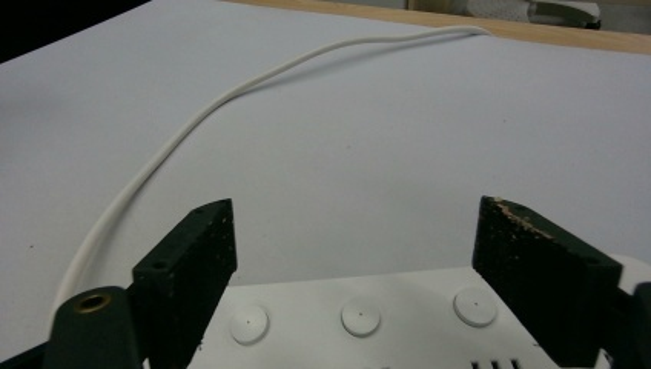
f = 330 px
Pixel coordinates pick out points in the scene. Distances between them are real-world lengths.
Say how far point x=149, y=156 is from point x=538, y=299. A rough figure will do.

Roughly 253 millimetres.

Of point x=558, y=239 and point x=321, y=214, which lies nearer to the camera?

Should be point x=558, y=239.

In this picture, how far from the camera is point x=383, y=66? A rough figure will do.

Maybe 303 millimetres.

